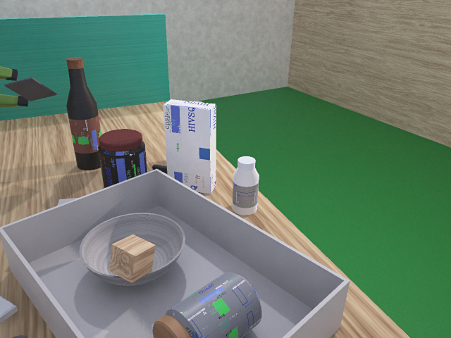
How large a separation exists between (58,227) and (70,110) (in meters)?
0.290

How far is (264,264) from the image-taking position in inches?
21.26

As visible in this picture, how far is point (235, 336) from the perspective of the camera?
16.31 inches

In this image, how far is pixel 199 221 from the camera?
2.059 feet

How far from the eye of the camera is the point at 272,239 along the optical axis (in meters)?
0.512

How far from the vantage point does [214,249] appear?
0.601m

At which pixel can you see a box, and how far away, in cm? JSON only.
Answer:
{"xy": [191, 144], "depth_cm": 71.6}

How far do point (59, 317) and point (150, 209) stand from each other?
1.012 feet

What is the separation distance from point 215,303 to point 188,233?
231 mm

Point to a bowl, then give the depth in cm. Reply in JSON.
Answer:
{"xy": [139, 227], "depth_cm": 60.5}

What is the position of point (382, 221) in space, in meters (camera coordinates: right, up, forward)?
(0.916, -0.305, 2.251)

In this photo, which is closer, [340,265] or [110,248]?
[110,248]

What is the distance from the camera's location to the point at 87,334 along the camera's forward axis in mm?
458

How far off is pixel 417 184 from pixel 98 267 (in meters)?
2.590

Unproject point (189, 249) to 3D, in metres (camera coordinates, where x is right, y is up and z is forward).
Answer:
(-0.056, -0.125, 0.600)

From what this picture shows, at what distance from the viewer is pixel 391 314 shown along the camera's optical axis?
64.60 inches

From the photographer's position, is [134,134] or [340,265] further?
[340,265]

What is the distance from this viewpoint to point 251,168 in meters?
0.660
